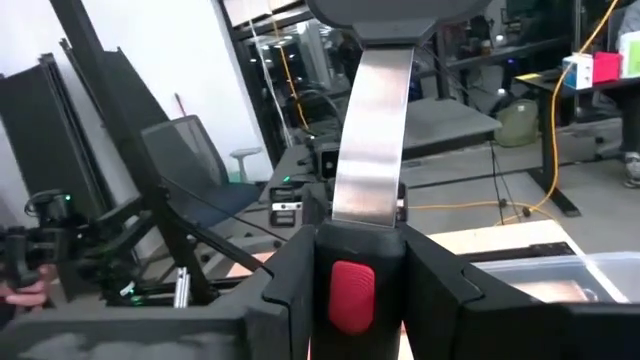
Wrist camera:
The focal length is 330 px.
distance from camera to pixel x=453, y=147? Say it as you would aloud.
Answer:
One hundred two centimetres
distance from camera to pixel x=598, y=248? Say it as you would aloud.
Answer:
One hundred seventy-seven centimetres
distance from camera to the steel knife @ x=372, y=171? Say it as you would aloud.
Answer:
Nine centimetres
